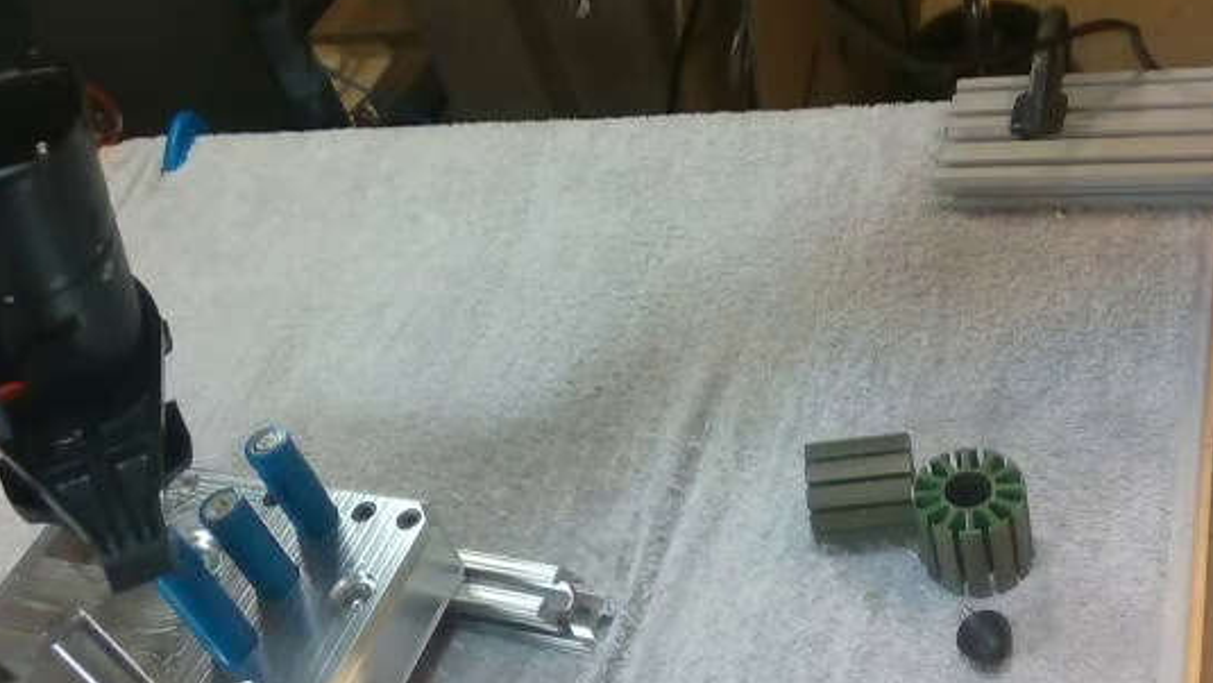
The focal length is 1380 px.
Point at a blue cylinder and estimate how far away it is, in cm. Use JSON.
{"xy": [227, 516], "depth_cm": 50.8}
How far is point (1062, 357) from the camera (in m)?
0.585
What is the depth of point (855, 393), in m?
0.603
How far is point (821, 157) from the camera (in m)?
0.722
